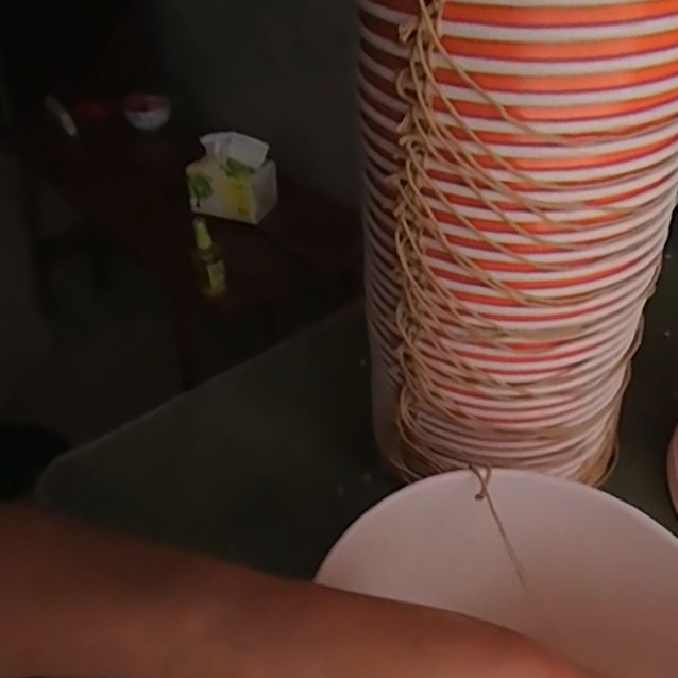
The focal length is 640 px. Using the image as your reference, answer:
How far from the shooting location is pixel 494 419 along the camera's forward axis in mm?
369

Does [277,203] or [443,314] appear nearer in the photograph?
[443,314]

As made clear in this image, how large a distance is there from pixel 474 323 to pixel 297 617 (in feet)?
0.600

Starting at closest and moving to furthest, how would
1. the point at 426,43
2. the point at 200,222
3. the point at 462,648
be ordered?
1. the point at 462,648
2. the point at 426,43
3. the point at 200,222

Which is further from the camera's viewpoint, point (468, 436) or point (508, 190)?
point (468, 436)

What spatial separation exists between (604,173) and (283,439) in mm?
365

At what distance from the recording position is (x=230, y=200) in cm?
110.6

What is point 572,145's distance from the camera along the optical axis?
0.870 ft

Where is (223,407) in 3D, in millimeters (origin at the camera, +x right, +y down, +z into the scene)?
(-96, 57, 539)

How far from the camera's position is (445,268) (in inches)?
12.32

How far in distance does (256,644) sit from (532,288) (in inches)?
7.93

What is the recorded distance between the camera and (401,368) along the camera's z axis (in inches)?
14.55

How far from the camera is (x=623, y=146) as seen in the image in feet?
0.883

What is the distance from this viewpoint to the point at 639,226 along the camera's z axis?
0.301 meters

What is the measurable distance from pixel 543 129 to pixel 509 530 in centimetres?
16.9

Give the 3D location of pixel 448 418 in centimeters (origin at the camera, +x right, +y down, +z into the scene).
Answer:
(6.4, 4.6, 37.8)

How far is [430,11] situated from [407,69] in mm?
26

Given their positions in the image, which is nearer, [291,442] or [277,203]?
[291,442]

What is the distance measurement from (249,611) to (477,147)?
7.77 inches

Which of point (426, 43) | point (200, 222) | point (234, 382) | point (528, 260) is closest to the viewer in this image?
point (426, 43)

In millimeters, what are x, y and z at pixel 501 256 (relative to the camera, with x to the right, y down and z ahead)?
(75, -38, 298)

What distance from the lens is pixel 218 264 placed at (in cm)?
97.6

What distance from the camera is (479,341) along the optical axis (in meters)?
0.331
